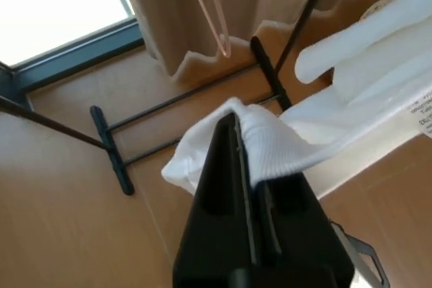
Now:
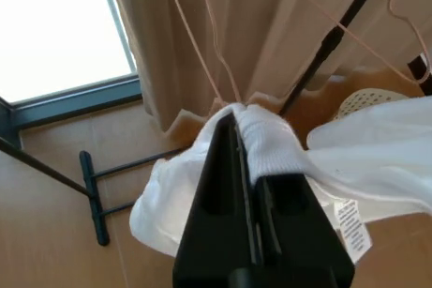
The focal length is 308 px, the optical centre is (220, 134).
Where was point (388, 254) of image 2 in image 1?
[415, 175]
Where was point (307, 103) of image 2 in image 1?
[320, 24]
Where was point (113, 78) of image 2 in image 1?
[111, 25]
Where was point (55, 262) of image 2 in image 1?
[86, 215]
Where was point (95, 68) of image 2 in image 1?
[88, 16]
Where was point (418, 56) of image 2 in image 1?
out of view
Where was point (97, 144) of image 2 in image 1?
[106, 96]
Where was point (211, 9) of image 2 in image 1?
out of view
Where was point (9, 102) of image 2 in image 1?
[9, 65]
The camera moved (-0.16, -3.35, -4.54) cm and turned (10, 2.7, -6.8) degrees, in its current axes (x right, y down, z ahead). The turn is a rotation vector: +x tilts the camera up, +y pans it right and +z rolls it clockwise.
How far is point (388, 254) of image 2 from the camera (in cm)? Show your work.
In image 1: (415, 175)
Lens distortion: small
Corrected for the turn = (415, 175) rotated by (-10, -2.7, 6.8) degrees = (394, 252)
Parallax in x = 394 - 388 = 6 px, too small to triangulate
Depth by eye ≈ 130.6 cm
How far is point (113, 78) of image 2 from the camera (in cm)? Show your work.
In image 1: (111, 25)
Lens distortion: small
Corrected for the turn = (111, 25) rotated by (-10, -2.7, 6.8) degrees = (110, 69)
Parallax in y = 69 - 78 = -9 px, too small to triangulate
Depth by eye ≈ 133.5 cm
